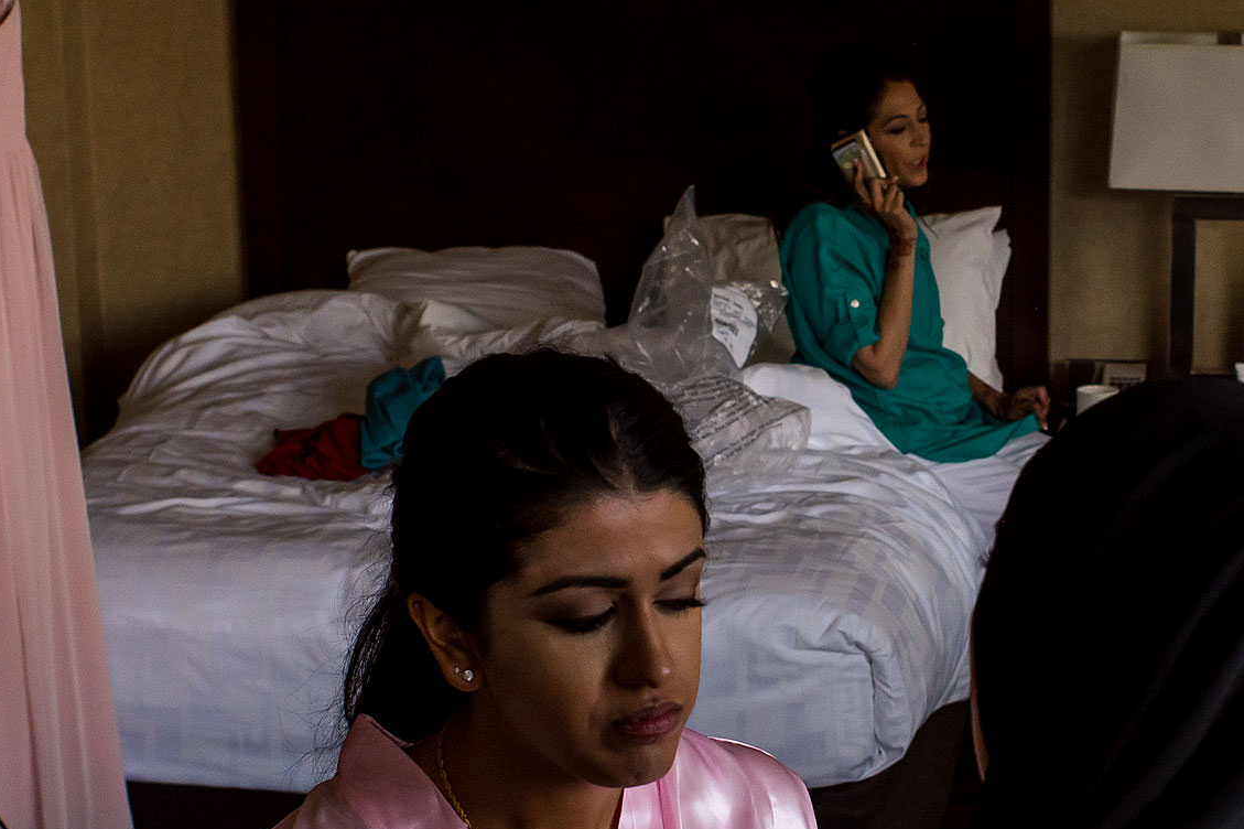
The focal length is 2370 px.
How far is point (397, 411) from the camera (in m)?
3.947
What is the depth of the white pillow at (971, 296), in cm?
486.7
